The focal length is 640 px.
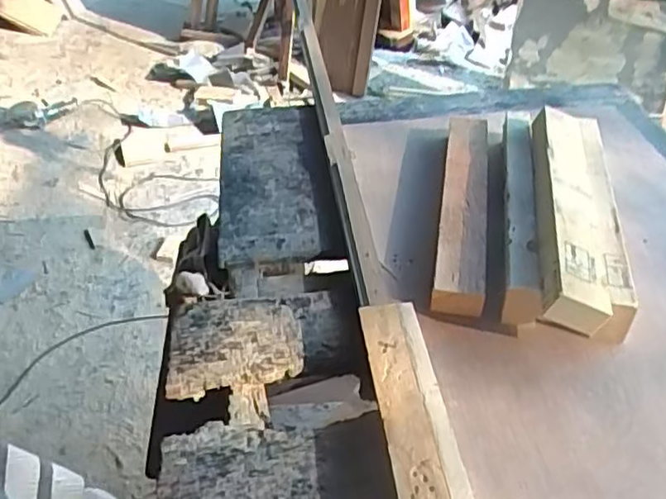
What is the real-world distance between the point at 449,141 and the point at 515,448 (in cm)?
53.9

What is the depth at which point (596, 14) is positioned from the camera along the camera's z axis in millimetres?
2526

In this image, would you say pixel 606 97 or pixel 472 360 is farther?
pixel 606 97

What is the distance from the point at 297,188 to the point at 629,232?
492 millimetres

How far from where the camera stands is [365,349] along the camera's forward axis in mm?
710

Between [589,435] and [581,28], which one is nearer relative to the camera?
[589,435]

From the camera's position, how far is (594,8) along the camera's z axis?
2514 mm

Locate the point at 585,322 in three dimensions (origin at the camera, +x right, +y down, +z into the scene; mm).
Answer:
(272, 79, 689)

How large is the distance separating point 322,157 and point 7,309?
1.587m

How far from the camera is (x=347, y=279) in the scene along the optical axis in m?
0.857

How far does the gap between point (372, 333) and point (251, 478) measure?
0.654 feet

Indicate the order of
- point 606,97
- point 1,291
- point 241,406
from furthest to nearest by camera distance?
point 1,291 → point 606,97 → point 241,406

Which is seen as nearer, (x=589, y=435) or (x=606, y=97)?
(x=589, y=435)

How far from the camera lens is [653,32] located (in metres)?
2.513

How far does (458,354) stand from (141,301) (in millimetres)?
1573

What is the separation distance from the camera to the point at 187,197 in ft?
8.600

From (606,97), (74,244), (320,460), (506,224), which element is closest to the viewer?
(320,460)

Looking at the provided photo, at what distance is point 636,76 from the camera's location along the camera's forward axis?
263.0 cm

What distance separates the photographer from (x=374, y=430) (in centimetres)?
66.5

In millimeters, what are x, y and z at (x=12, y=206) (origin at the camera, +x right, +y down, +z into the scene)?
(-1322, -179, 2643)

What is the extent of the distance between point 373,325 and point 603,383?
10.23 inches

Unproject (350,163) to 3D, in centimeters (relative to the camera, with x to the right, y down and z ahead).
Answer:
(2.7, -13.4, 100.1)

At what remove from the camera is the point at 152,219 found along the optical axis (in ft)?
8.216
